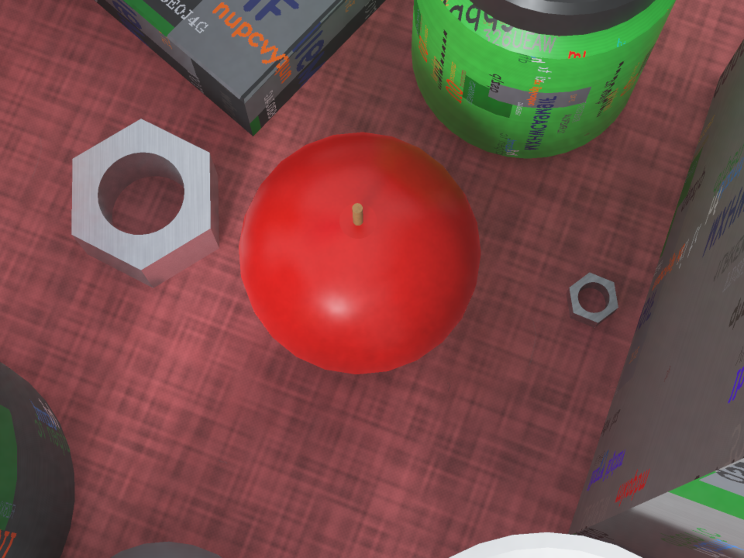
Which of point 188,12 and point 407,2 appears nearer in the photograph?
point 188,12

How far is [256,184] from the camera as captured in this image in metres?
0.39

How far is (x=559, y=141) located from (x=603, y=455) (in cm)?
9.0

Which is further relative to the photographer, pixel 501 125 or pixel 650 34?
pixel 501 125

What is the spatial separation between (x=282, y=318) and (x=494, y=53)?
0.08 meters

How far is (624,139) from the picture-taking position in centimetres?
38.8

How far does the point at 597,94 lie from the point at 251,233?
9.7 cm

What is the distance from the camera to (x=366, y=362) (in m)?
0.33

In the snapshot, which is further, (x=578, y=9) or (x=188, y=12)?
(x=188, y=12)

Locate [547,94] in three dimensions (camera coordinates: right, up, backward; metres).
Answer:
(0.045, 0.047, -0.335)

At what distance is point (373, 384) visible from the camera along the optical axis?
0.37 m

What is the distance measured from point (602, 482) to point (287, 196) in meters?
0.11

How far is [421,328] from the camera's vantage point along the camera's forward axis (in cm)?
33.0

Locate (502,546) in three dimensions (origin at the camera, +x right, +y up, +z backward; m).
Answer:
(0.026, -0.054, -0.261)

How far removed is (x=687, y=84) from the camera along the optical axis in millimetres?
393

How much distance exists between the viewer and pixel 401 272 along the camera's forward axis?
1.052 ft

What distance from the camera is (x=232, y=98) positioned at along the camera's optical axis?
36.9 centimetres
